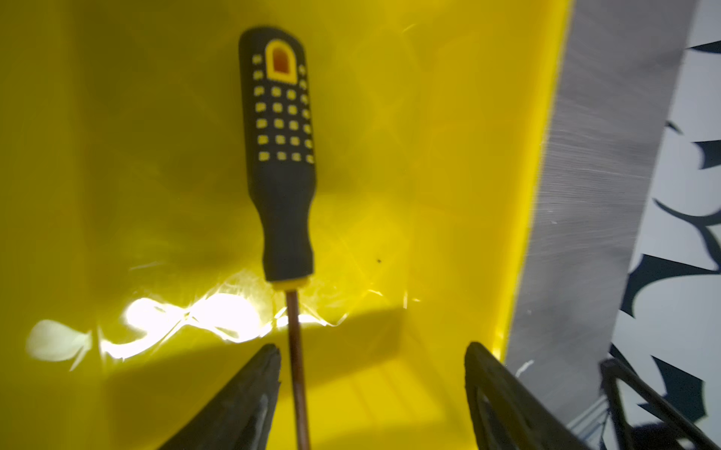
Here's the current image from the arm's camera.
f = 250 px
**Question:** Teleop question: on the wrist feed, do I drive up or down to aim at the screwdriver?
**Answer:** Up.

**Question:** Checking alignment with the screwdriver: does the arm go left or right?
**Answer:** Left.

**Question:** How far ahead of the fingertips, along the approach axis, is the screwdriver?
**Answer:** 0.042 m.

